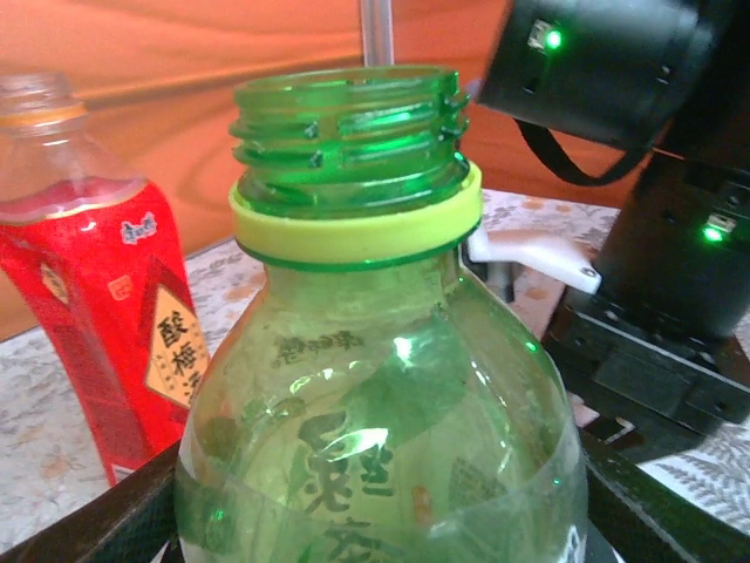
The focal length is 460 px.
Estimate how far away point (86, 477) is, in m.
0.273
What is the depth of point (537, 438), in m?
0.072
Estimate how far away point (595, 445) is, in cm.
7.6
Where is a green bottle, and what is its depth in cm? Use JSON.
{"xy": [381, 416], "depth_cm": 6.6}
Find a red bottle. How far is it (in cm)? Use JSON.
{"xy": [91, 257], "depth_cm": 16.7}
